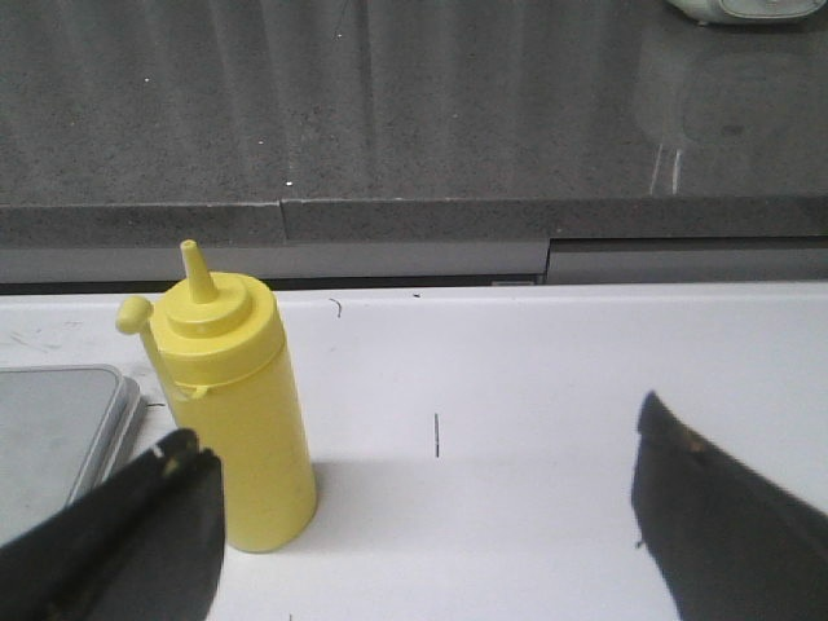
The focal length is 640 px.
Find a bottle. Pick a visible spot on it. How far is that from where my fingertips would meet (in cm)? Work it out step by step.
Where the fingertips would meet: pixel (426, 470), depth ≈ 11.7 cm
Bottle: pixel (214, 339), depth ≈ 28.1 cm
Forward = object depth - fingertip depth = 28.1 - 11.7 = 16.4 cm
Right of the fingertips ≈ -8.9 cm
Down from the fingertips ≈ -1.3 cm
Total distance = sqrt(forward^2 + right^2 + down^2) = sqrt(16.4^2 + (-8.9)^2 + (-1.3)^2) = 18.7 cm
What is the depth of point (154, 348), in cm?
28.1
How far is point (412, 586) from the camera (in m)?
0.360
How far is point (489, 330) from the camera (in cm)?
52.6
